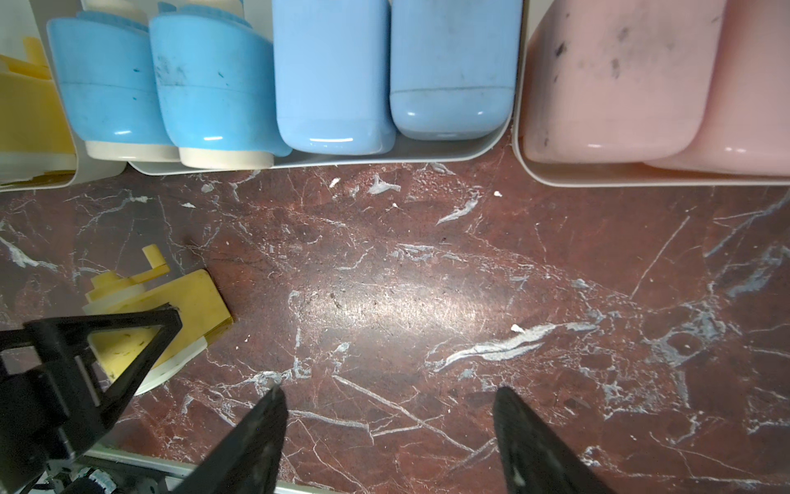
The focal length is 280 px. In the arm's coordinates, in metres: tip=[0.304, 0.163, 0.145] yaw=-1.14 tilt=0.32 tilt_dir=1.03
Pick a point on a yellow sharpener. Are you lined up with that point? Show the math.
Yellow sharpener: at (119, 295)
Going straight down, the gripper lands at: (421, 275)
Gap right in the image ≈ -0.214 m
Gap up in the image ≈ -0.007 m
Image right, in the arm's axes = (cos(yaw), sin(yaw)) = (cos(-1.14), sin(-1.14)) = (0.418, -0.909)
Image up, in the arm's axes = (-sin(yaw), cos(yaw)) = (0.909, 0.418)
Move = gap right × image right + gap up × image up = -0.214 × (0.418, -0.909) + (-0.007) × (0.909, 0.418) = (-0.096, 0.192) m
Goal = tip + move = (0.304, 0.163) + (-0.096, 0.192) = (0.208, 0.355) m
Distance to move = √((-0.096)² + 0.192²) = 0.215 m
Lined up (within 0.02 m)? 0.215 ≥ 0.02, so no
